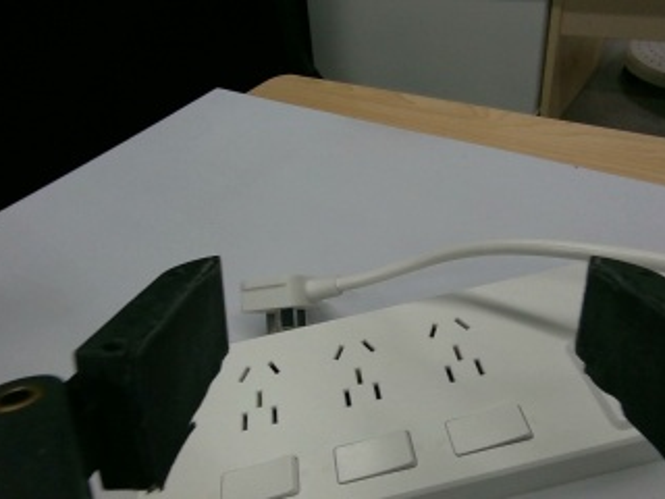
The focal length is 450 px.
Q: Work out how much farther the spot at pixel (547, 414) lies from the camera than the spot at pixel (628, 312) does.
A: 8 cm
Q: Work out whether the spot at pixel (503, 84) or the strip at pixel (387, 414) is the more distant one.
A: the spot at pixel (503, 84)
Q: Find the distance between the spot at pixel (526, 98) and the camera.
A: 132 cm
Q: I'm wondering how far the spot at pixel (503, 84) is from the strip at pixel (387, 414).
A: 138 cm
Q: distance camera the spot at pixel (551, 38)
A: 119 cm
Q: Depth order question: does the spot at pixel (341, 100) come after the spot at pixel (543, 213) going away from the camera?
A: yep
